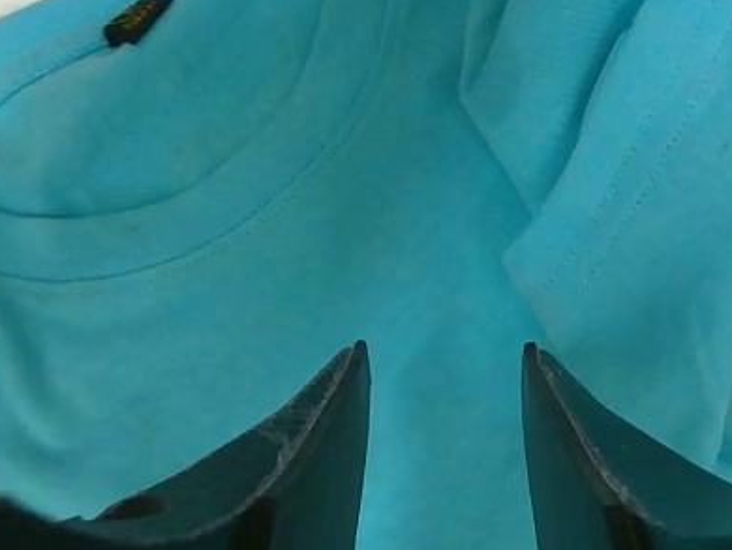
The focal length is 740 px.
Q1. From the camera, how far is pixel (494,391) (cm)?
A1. Roughly 18.3 cm.

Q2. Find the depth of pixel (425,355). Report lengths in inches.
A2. It's about 7.3 in away.

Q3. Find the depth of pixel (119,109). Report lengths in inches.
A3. That's 7.7 in.

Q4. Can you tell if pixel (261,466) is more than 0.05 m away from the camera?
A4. yes

